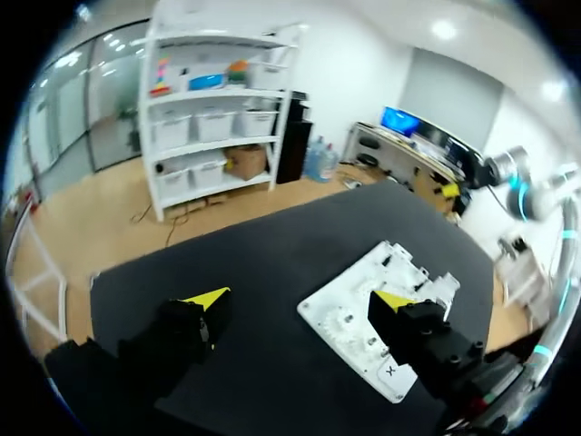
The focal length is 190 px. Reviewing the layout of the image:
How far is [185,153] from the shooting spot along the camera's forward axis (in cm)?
113.5

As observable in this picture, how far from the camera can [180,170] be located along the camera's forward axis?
47.64 inches

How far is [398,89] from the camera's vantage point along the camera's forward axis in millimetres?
2360

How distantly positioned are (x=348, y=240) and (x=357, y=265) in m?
0.083

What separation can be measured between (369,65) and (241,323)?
3.016 m

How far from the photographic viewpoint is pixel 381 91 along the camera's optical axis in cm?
225.5

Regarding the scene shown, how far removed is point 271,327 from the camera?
25.6cm

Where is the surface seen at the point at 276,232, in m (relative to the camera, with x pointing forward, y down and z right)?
(0.421, 0.022, -0.051)

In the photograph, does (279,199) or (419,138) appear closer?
(279,199)

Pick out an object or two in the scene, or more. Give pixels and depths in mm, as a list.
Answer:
- board (349, 313): 254 mm

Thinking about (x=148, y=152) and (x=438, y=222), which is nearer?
(x=438, y=222)

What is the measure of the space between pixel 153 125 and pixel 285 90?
1039 millimetres

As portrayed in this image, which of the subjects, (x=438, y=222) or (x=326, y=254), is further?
(x=438, y=222)

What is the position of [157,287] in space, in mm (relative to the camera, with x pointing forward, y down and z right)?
(246, 111, -242)

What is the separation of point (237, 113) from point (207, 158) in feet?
1.418

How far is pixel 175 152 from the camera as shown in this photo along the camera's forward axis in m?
1.081

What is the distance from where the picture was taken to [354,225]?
0.502 meters

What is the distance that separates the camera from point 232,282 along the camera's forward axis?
0.302 meters
